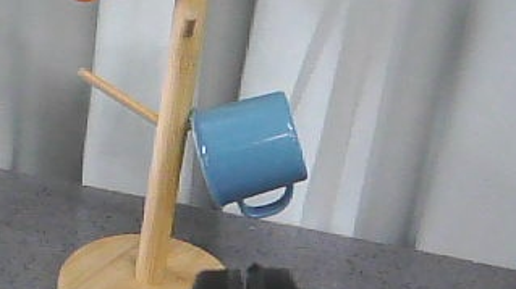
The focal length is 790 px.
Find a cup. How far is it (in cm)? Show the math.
Position in the image: (248, 141)
Endpoints: (203, 170), (300, 146)
Size in pixels = sqrt((300 - 203)**2 + (170 - 146)**2) = 100 px
True size ~ 6.8 cm
Distance from the camera = focal length * true size / size in pixels = 790 * 6.8 / 100 = 53.7 cm
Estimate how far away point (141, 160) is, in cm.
73.0
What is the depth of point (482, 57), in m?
0.664
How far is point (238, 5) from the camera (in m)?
0.708
